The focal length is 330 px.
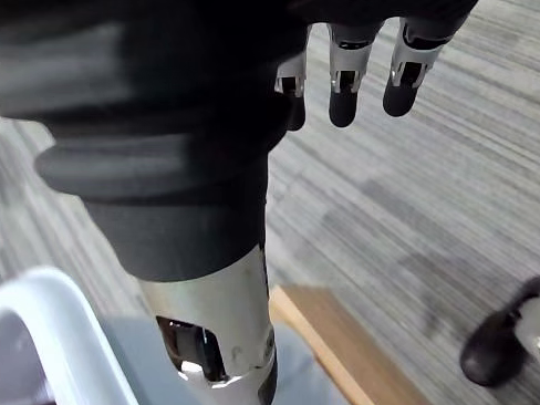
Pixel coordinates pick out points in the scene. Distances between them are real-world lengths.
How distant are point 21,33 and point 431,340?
61.1 cm

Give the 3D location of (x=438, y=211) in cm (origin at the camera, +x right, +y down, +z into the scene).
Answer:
(28.6, 1.5, 55.1)

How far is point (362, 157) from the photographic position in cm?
63.0

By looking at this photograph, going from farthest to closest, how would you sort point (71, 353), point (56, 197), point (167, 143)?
point (56, 197), point (71, 353), point (167, 143)

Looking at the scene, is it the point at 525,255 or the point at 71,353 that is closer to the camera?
the point at 71,353

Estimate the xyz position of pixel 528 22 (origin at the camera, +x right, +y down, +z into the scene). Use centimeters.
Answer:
(44.3, -30.9, 54.2)

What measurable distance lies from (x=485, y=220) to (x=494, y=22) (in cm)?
35.5

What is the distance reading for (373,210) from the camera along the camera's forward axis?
1.978ft

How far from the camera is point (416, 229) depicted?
0.563 meters

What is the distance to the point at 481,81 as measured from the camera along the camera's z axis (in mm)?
557

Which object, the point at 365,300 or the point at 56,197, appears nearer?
the point at 365,300

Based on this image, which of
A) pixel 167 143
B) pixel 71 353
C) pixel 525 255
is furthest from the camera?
pixel 525 255

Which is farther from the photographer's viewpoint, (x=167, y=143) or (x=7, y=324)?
(x=7, y=324)

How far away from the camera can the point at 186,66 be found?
0.157 feet

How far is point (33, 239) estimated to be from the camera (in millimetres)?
1064

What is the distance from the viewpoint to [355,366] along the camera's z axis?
0.466m

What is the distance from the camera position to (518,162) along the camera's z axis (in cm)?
51.2

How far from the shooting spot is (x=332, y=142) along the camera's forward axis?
26.16 inches

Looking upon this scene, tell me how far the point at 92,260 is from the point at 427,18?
3.350 feet

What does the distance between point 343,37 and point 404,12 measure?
0.053 m

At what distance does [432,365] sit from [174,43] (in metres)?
0.611

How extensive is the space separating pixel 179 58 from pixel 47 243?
3.875 ft

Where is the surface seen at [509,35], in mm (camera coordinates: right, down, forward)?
(415, -289, 551)
